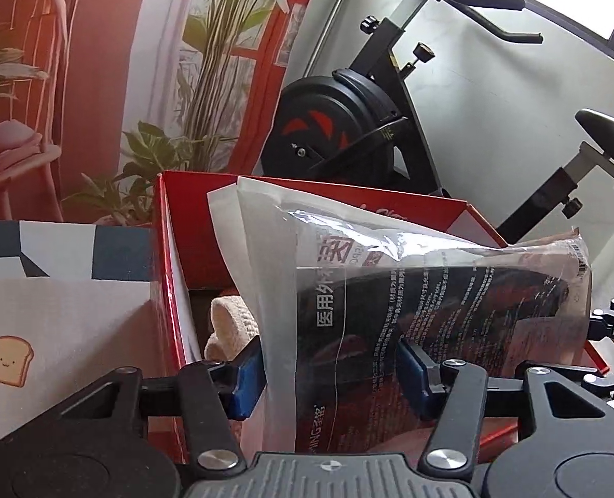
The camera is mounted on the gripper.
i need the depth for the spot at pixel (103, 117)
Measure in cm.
55.6

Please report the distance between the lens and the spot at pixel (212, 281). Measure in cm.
33.0

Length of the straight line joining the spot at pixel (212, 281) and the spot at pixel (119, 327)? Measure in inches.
3.6

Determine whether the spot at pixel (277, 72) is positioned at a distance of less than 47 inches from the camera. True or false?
true

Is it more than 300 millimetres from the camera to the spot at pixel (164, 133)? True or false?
true

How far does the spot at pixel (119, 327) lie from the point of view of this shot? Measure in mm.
294

